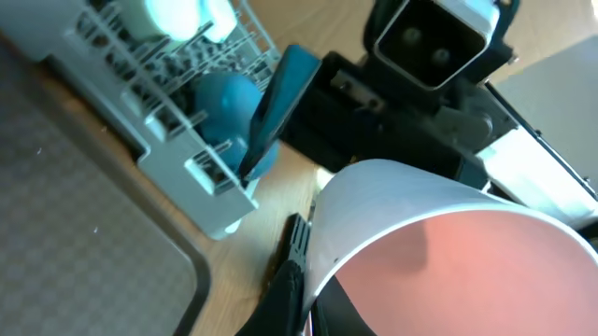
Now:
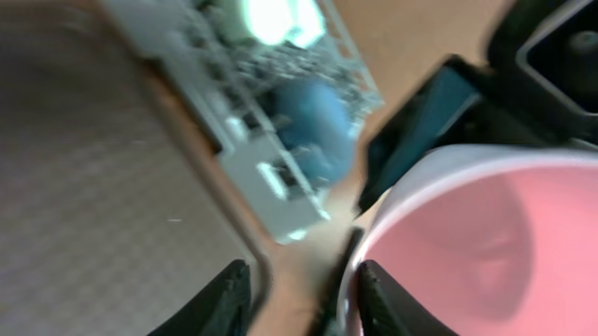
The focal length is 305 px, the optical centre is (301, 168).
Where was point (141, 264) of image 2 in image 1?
[62, 282]
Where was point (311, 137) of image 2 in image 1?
[234, 131]
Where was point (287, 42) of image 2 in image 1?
[201, 37]
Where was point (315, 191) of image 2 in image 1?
[243, 183]
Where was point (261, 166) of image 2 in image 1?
[184, 164]
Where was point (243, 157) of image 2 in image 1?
[163, 157]
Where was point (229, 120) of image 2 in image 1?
[145, 121]
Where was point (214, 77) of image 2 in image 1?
[121, 77]
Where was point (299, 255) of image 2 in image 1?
[236, 247]
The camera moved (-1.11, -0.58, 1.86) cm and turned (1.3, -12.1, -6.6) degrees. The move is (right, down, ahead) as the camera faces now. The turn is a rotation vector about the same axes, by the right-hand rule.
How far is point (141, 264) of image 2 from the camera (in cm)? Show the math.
In image 1: (62, 282)
Lens distortion: small
Without the rotation = (62, 282) rotated by (-1.3, 12.1, 6.6) degrees = (141, 253)
Parallax in y = 253 - 264 = -11 px
Pixels from centre = 253 - 168 = 85 px
Depth = (focal length × move down - pixels from centre × move ahead) / parallax = (305 × (-0.58) - 85 × 1.86) / (-11) = (-176.9 - 158.1) / (-11) = -335 / (-11) = 30.5 cm
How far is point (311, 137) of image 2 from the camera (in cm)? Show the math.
In image 1: (234, 131)
Lens distortion: small
Without the rotation = (234, 131) rotated by (-1.3, 12.1, 6.6) degrees = (304, 135)
Parallax in x = 304 - 311 = -7 px, too small to triangulate
Depth by eye ≈ 45.3 cm
